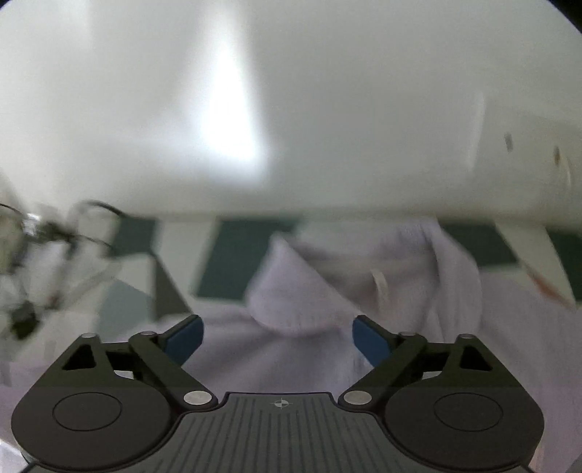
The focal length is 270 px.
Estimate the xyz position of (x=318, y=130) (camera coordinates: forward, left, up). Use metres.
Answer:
(0.209, -0.036, 0.102)

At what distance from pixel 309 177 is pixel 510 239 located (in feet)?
0.802

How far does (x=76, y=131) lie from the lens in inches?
9.45

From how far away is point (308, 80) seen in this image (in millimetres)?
176

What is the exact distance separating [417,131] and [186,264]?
26.5 centimetres

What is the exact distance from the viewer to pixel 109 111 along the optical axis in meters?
0.218

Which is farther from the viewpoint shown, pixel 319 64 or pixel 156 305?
pixel 156 305

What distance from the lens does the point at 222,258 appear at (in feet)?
0.957

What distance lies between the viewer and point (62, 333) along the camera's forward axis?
10.28 inches

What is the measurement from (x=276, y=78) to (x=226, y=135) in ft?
0.239

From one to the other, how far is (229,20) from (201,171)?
156 millimetres

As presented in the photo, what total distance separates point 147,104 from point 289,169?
15.2 cm

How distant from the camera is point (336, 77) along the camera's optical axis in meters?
0.169

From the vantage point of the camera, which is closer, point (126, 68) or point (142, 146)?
point (126, 68)

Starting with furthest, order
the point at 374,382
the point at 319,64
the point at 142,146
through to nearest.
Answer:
the point at 142,146
the point at 319,64
the point at 374,382

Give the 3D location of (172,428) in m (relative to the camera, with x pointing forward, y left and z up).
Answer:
(0.047, 0.022, -0.038)

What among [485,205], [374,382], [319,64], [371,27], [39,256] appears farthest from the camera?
[39,256]

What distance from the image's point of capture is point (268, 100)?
196 millimetres

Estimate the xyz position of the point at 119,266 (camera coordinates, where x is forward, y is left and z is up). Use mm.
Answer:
(318, 204, -18)

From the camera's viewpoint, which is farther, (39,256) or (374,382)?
(39,256)

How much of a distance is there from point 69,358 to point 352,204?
0.832 ft

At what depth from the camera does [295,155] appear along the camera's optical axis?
0.233 m

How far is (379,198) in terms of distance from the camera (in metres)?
0.246
